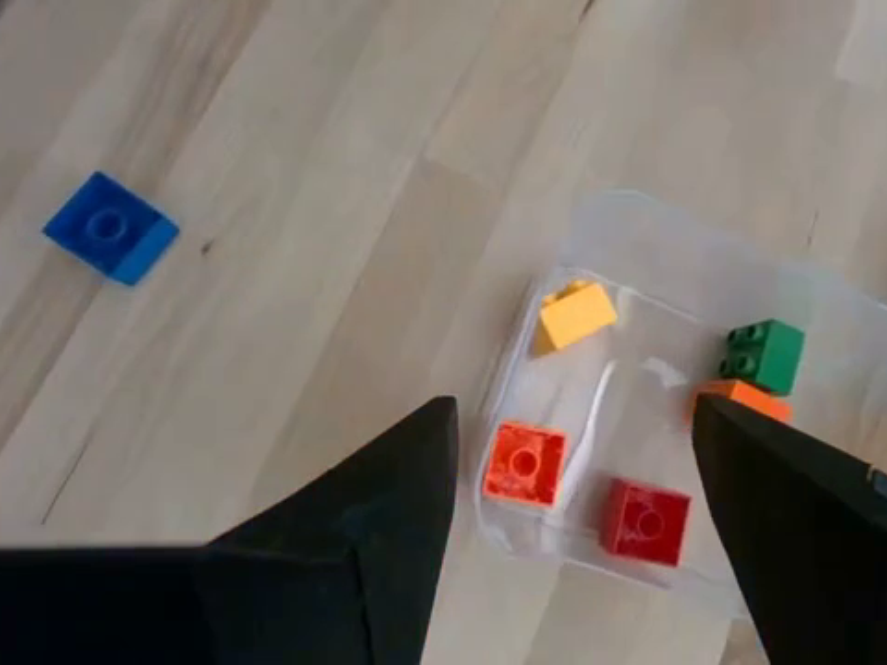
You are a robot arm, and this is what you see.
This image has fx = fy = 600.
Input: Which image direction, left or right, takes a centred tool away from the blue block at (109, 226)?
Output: right
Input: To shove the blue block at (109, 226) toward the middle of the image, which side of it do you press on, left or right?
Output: left
